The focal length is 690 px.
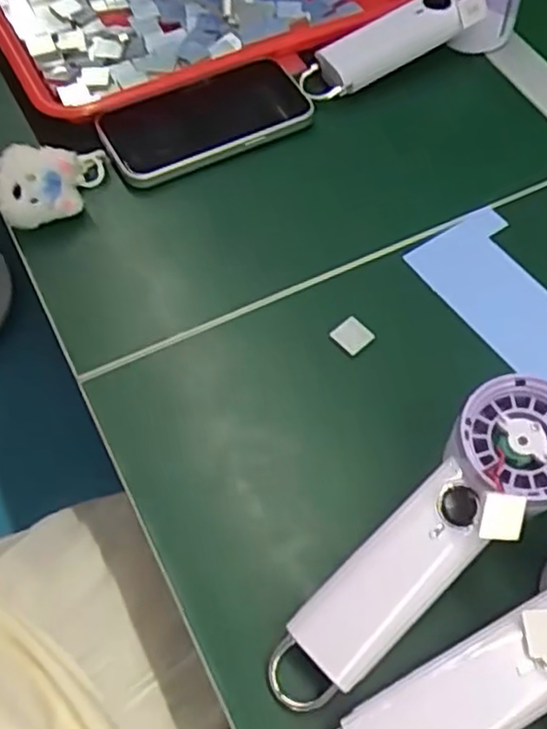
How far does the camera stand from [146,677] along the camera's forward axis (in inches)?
17.47

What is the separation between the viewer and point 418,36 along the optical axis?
518 millimetres

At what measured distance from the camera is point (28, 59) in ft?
1.67

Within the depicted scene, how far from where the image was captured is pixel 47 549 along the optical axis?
49.5 cm

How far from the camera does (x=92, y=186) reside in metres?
0.48

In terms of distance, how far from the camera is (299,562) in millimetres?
366

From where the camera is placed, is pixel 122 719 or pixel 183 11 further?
pixel 183 11

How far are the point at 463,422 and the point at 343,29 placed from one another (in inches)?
12.95

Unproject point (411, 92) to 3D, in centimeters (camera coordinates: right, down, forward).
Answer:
(10.2, -20.1, 51.3)

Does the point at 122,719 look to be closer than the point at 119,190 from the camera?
Yes

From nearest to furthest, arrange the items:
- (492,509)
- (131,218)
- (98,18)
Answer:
(492,509) → (131,218) → (98,18)

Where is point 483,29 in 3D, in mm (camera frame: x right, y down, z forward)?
(157, -250, 519)

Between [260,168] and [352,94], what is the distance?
9.8cm

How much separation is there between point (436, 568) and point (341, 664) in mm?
62

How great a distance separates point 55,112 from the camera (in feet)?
1.55

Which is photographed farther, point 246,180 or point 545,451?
point 246,180

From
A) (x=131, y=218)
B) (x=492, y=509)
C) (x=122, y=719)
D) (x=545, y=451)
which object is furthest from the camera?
(x=131, y=218)

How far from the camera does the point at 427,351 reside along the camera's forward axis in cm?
48.1

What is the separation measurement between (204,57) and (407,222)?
7.75 inches

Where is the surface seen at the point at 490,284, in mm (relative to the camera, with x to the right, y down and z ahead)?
(144, -53, 460)

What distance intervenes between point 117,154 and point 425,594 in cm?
34.2

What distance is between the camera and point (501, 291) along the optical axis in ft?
1.51

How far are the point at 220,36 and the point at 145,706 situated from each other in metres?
0.47
